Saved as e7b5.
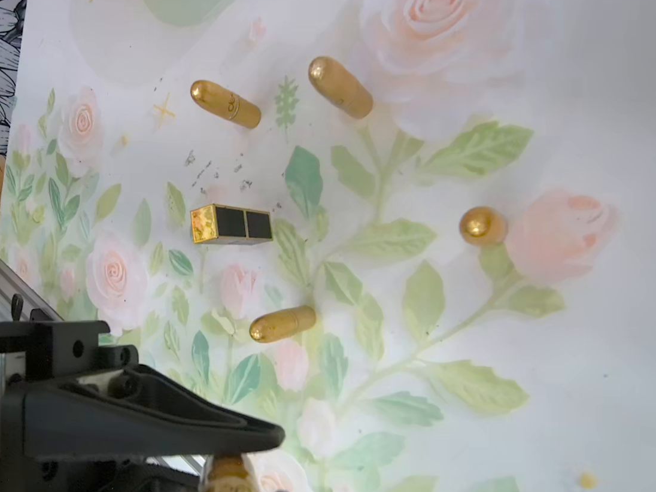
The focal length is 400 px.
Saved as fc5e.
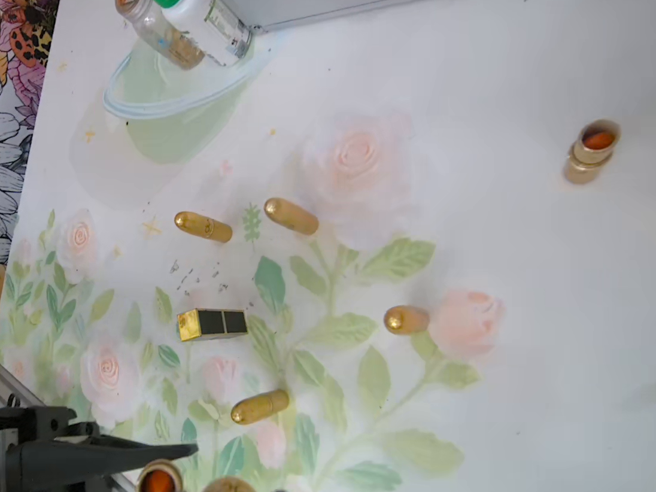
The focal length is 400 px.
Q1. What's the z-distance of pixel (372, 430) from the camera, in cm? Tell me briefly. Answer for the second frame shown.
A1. The depth is 33.3 cm.

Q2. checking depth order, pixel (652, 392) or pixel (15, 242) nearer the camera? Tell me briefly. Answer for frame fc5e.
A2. Pixel (652, 392) sits closer.

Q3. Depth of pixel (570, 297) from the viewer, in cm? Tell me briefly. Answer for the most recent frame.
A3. Looks like 30.6 cm.

